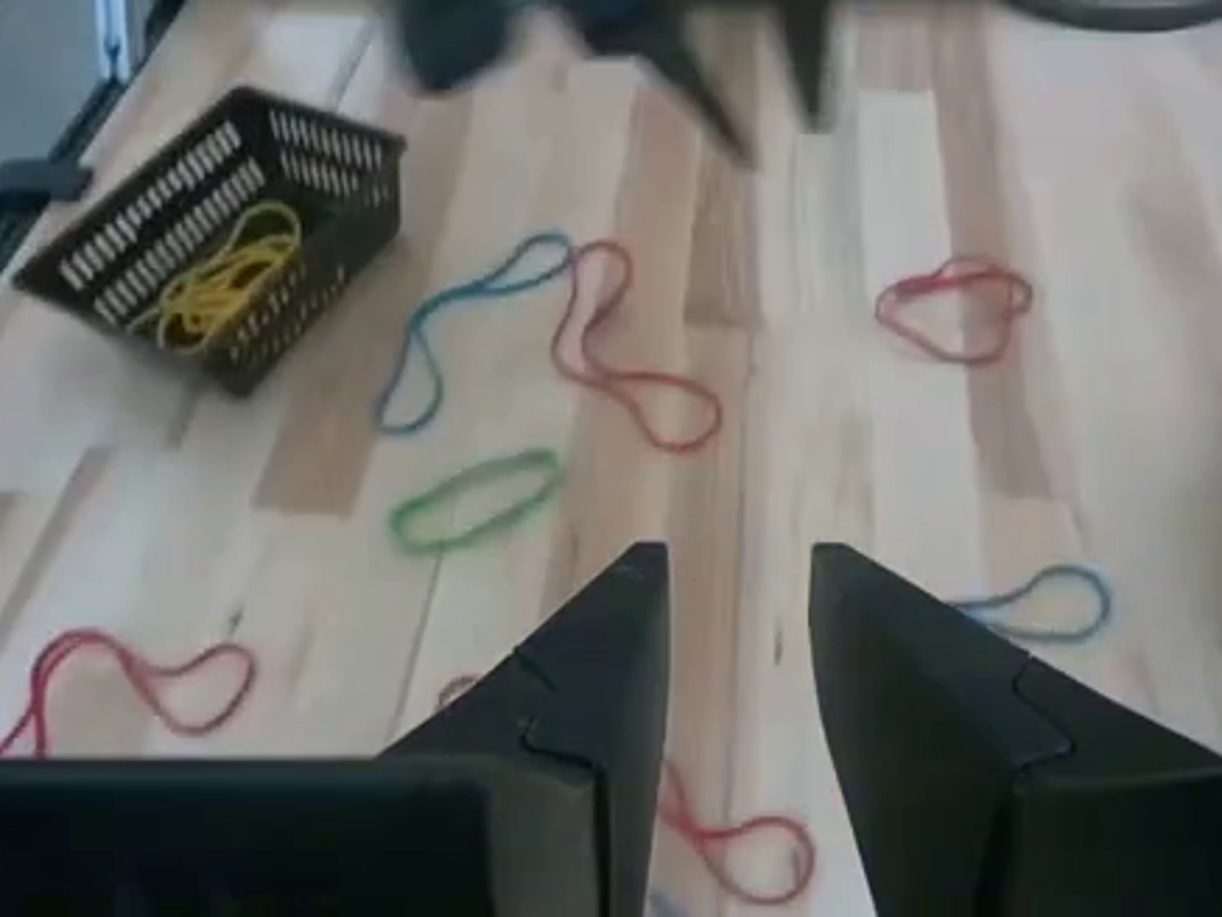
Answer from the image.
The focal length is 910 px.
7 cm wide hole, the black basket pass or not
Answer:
no
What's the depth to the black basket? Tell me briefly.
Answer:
Seen from the camera, the black basket lies at a depth of 48.2 cm.
